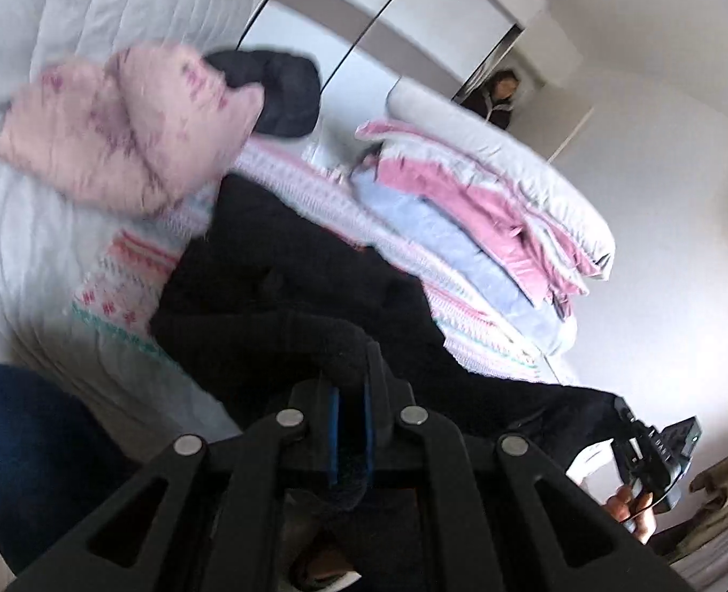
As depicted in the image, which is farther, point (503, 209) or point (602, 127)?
point (602, 127)

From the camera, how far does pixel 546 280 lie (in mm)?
903

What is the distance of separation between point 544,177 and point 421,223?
39.1 centimetres

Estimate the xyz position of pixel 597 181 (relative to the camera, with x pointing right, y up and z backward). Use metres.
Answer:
(1.788, 0.829, -1.910)

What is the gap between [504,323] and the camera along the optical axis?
0.939 metres

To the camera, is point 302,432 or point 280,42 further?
point 280,42

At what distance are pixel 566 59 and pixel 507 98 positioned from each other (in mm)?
1089

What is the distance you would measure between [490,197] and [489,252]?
15.9 centimetres

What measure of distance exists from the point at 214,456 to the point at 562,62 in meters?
3.645

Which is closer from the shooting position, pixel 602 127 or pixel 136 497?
pixel 136 497

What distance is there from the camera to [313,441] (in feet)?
0.239

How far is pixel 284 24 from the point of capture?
5.185 ft

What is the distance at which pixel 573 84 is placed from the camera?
2.197m

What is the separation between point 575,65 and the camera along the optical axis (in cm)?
213.1

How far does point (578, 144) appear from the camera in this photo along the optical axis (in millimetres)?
2101

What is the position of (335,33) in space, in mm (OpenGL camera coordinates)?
(-177, 1755, -1684)

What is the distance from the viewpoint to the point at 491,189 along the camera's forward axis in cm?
82.4
